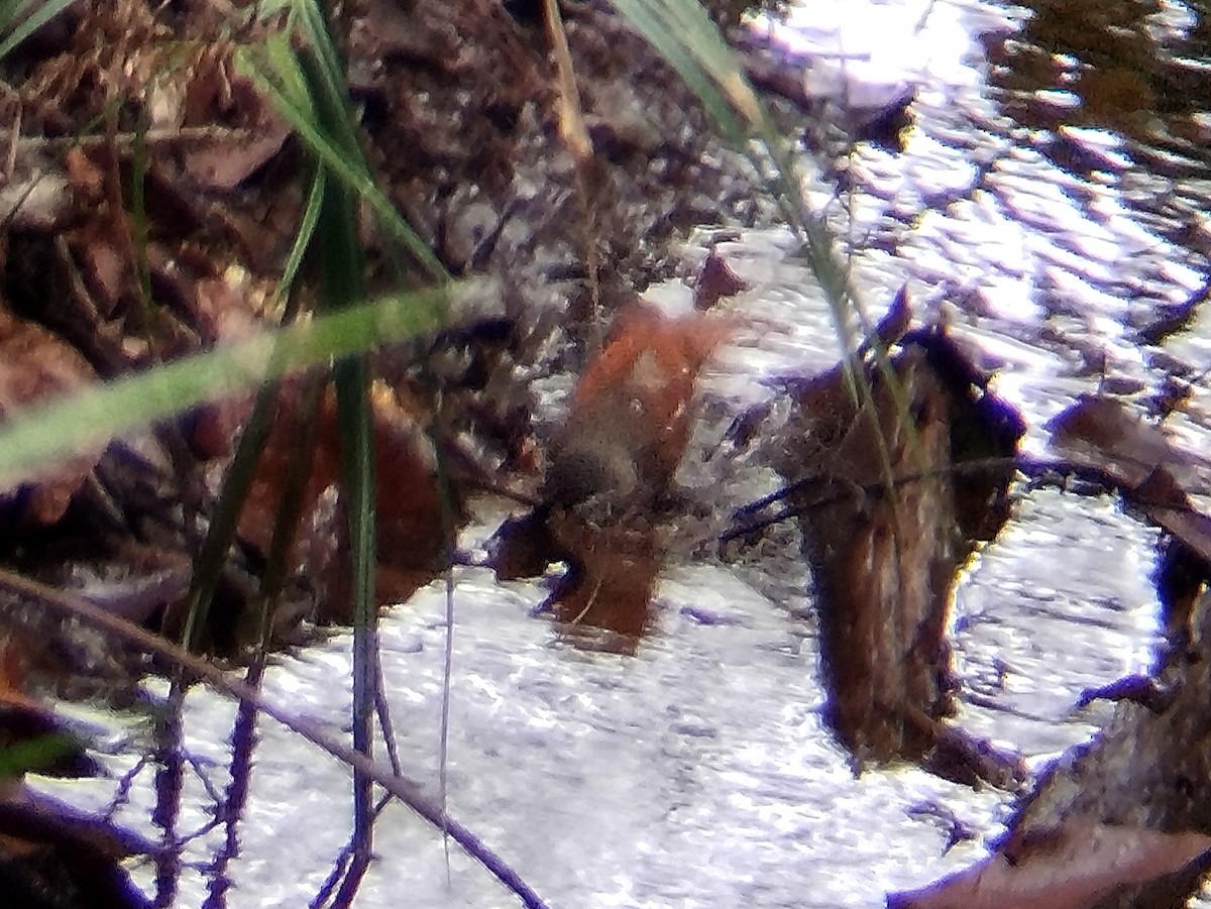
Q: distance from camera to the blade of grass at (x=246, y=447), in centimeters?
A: Looks like 59.0cm.
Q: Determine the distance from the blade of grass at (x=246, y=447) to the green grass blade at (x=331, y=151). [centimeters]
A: Roughly 10.3cm in a straight line.
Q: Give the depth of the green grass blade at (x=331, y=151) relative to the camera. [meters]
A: 0.564m from the camera.
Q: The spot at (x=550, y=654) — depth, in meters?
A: It's 0.883m away.
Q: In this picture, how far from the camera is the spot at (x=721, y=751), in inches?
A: Around 33.1in.
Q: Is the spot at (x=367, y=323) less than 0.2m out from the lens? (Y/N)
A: N
